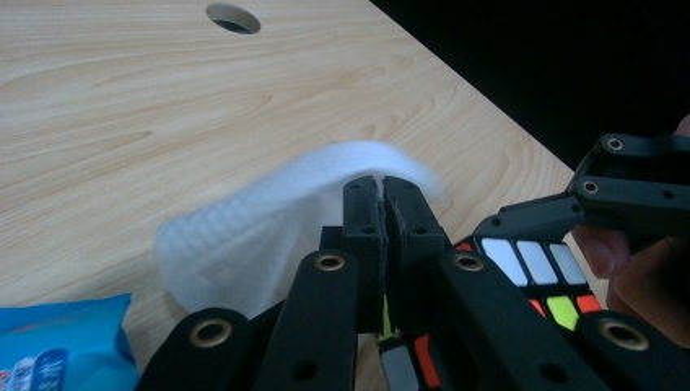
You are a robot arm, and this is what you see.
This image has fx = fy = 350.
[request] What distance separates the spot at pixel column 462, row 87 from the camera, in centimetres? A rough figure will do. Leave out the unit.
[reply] 45
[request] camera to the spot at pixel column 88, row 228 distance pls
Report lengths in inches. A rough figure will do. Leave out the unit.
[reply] 7
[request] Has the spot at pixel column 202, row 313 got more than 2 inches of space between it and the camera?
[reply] Yes
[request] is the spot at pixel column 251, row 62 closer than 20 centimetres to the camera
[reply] No
